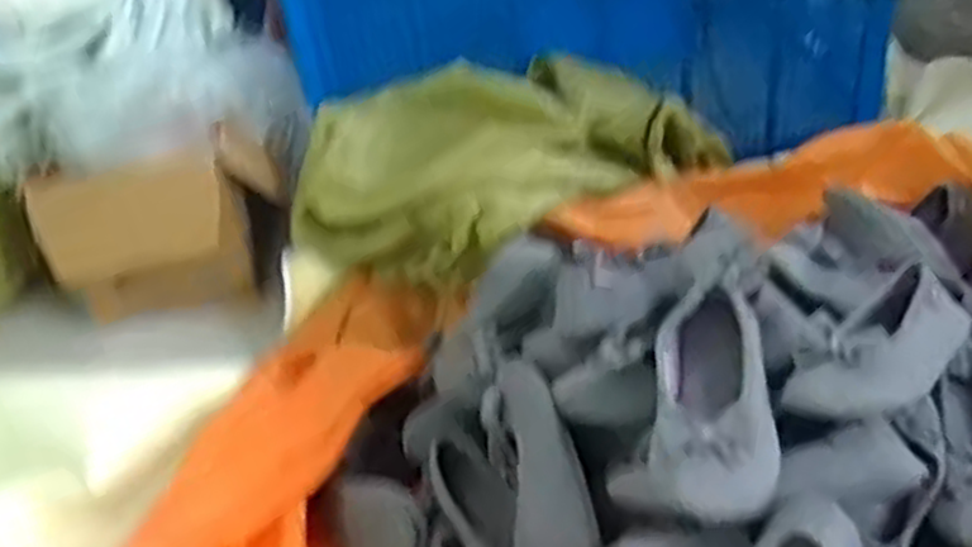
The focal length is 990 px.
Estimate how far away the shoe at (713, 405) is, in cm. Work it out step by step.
Edges: (715, 287), (713, 522)
Physical size parallel to the image plane: about 19.1 cm
Size in the image = sqrt((715 - 713)^2 + (522 - 287)^2) = 235 px
Depth = focal length * physical size / size in the image = 990 * 19.1 / 235 = 80.5 cm
